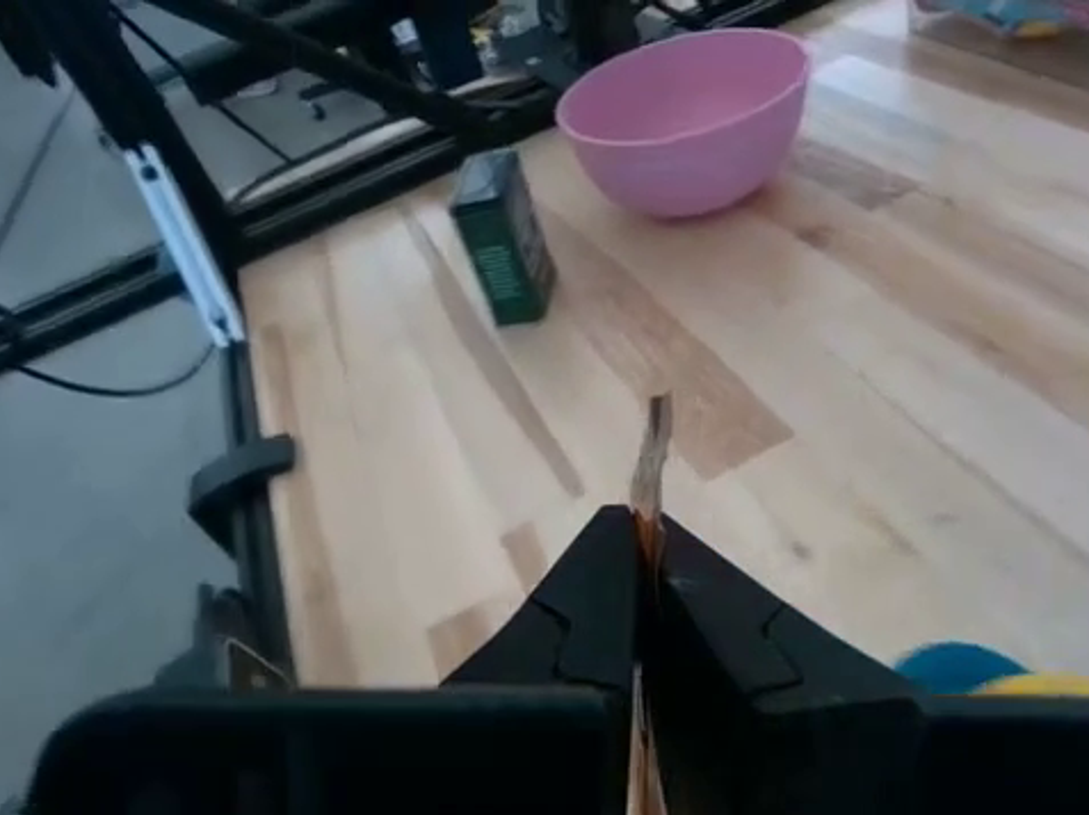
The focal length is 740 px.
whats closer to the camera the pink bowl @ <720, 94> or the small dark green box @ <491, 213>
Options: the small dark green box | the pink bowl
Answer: the small dark green box
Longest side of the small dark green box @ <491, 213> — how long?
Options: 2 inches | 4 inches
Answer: 4 inches
